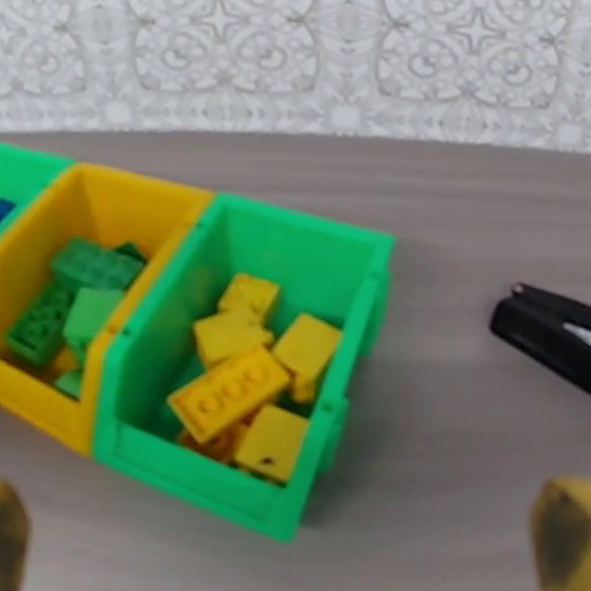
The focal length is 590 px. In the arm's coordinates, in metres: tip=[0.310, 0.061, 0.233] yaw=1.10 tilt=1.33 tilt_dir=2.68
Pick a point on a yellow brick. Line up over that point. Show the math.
Yellow brick: at (246, 380)
Spot straight below the gripper: below the image
Error right in the image ≈ -0.034 m
Error up in the image ≈ 0.154 m
Image right, in the arm's axes = (cos(yaw), sin(yaw)) = (cos(1.10), sin(1.10)) = (0.454, 0.891)
Image up, in the arm's axes = (-sin(yaw), cos(yaw)) = (-0.891, 0.454)
Move = error right × image right + error up × image up = -0.034 × (0.454, 0.891) + 0.154 × (-0.891, 0.454) = (-0.153, 0.040) m
Target = tip + move = (0.310, 0.061) + (-0.153, 0.040) = (0.157, 0.101) m
Length of the move = √((-0.153)² + 0.040²) = 0.158 m
Lined up before the move (within 0.02 m)? 0.158 ≥ 0.02, so no
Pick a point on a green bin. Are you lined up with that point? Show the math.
Green bin: at (327, 266)
Spot straight below the gripper: below the image
Error right in the image ≈ 0.017 m
Error up in the image ≈ 0.231 m
Image right, in the arm's axes = (cos(yaw), sin(yaw)) = (cos(1.10), sin(1.10)) = (0.454, 0.891)
Image up, in the arm's axes = (-sin(yaw), cos(yaw)) = (-0.891, 0.454)
Move = error right × image right + error up × image up = 0.017 × (0.454, 0.891) + 0.231 × (-0.891, 0.454) = (-0.198, 0.120) m
Target = tip + move = (0.310, 0.061) + (-0.198, 0.120) = (0.112, 0.181) m
Length of the move = √((-0.198)² + 0.120²) = 0.232 m
Lined up (within 0.02 m)? 0.232 ≥ 0.02, so no
